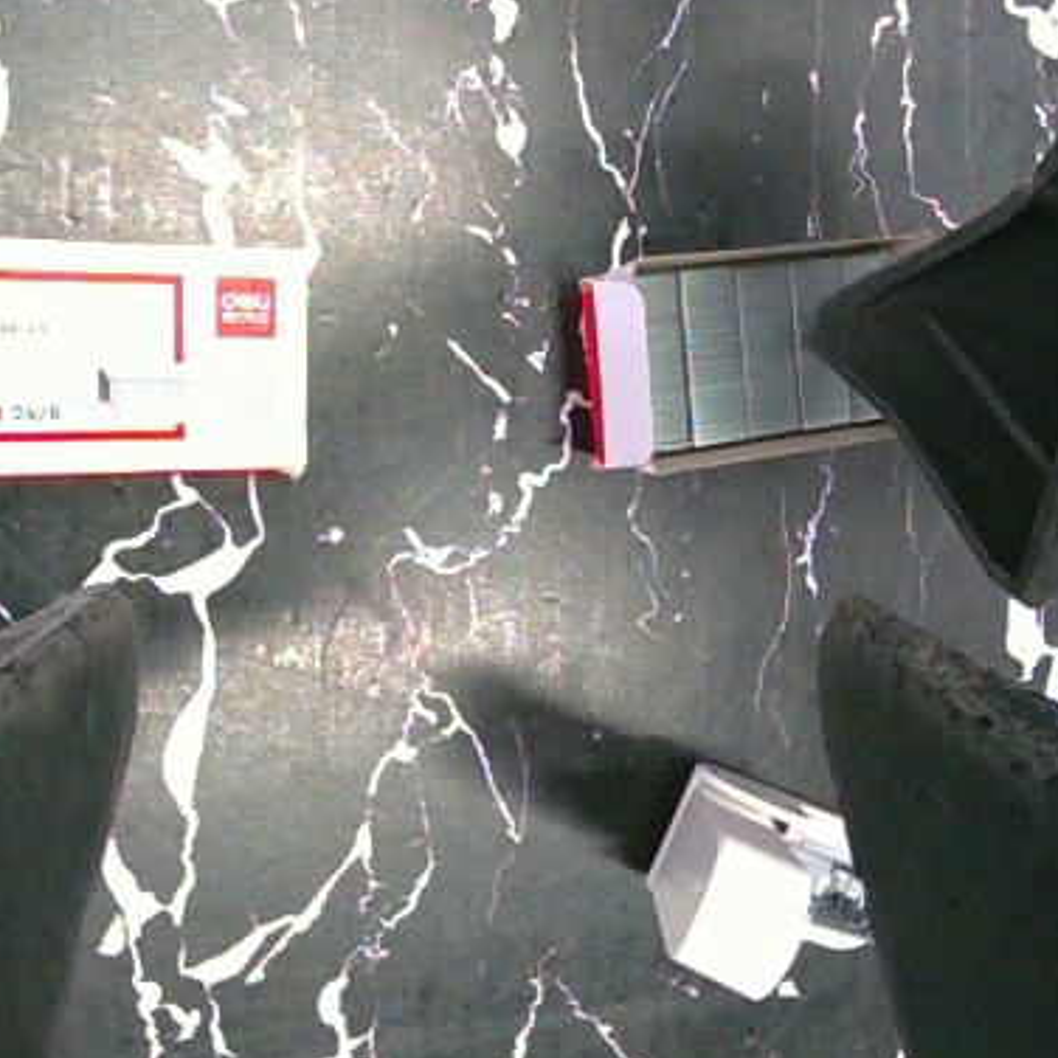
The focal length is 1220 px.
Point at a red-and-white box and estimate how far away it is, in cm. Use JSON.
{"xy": [71, 358], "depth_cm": 19.1}
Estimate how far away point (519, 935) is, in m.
0.250
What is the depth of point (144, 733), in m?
0.218
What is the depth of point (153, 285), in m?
0.194
